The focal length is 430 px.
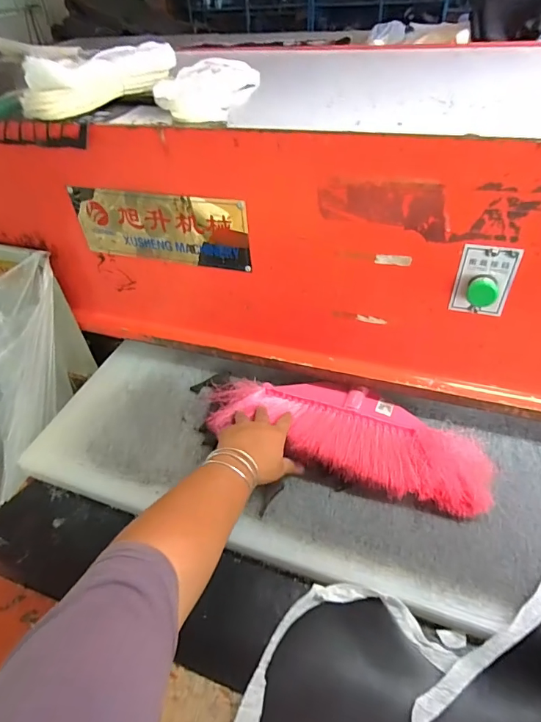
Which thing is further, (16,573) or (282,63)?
(282,63)

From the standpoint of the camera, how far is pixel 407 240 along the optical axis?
50.7 centimetres

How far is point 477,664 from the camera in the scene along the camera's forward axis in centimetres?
45.3

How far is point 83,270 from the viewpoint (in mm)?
736

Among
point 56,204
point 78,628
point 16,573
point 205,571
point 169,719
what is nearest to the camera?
point 78,628

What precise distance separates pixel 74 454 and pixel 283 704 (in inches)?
16.47

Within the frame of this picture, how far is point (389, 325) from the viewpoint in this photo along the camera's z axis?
0.599 m

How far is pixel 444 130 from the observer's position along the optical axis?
465mm

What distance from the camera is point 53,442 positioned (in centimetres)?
65.1

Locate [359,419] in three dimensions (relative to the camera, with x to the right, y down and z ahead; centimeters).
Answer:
(13.3, 8.7, 64.6)

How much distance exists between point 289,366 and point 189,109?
37.7 centimetres

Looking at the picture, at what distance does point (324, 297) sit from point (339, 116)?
223 mm

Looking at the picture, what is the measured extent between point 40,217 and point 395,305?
561mm

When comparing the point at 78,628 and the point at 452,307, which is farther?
the point at 452,307

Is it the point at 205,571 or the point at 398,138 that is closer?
the point at 205,571

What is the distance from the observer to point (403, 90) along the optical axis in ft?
1.898

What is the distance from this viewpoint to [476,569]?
501 mm

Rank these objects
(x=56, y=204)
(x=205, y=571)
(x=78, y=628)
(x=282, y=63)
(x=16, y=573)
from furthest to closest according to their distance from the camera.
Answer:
1. (x=282, y=63)
2. (x=56, y=204)
3. (x=16, y=573)
4. (x=205, y=571)
5. (x=78, y=628)

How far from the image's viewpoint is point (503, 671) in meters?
0.449

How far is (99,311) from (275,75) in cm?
49.6

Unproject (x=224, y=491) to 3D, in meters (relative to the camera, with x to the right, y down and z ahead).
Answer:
(-0.047, 0.133, 0.439)

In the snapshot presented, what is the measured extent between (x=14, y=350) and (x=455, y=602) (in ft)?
2.291

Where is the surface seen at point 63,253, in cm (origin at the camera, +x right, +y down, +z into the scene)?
(-35.0, -18.1, 72.9)
